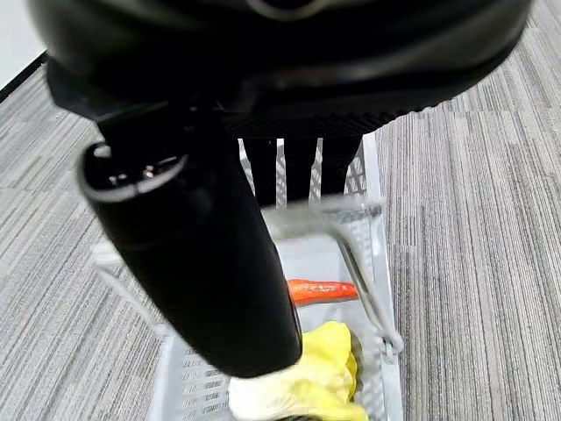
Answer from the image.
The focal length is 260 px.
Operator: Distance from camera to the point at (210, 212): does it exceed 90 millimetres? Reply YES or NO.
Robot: NO.
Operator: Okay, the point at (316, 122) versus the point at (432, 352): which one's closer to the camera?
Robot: The point at (316, 122).
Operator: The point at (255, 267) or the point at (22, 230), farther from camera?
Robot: The point at (22, 230).
